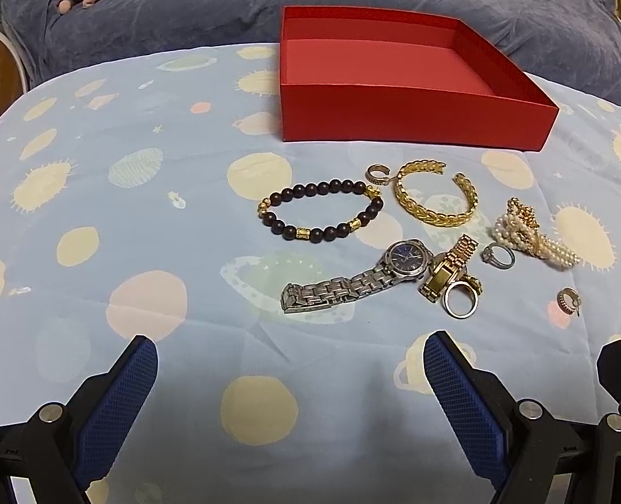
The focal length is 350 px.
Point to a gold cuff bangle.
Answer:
(437, 201)

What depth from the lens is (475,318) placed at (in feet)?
0.569

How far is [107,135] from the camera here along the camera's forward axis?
0.273m

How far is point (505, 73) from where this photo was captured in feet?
0.976

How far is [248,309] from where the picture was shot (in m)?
0.176

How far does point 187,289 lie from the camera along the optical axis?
0.182 meters

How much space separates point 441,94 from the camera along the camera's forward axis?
22.5cm

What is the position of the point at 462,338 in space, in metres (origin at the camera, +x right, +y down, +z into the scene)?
(0.080, 0.046, 0.167)

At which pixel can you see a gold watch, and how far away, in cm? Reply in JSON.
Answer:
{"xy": [448, 269], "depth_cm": 18.0}

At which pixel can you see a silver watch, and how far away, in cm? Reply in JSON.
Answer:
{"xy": [358, 280], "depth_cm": 18.4}

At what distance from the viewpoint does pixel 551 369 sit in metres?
0.153

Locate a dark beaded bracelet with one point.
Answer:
(321, 210)

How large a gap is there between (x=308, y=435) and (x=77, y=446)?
10.4 cm

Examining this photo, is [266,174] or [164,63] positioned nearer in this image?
[266,174]

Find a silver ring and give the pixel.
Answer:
(499, 256)

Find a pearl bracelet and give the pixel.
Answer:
(532, 235)

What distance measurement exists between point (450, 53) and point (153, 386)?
19.43 inches

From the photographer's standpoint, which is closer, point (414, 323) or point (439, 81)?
point (414, 323)

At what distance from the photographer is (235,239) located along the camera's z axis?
20.3 cm

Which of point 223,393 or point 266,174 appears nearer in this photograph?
point 223,393

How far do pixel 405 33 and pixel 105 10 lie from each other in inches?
34.13

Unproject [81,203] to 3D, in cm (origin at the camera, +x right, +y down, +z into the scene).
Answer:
(-17.2, -3.6, 22.1)

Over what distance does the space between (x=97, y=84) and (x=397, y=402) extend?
466 mm
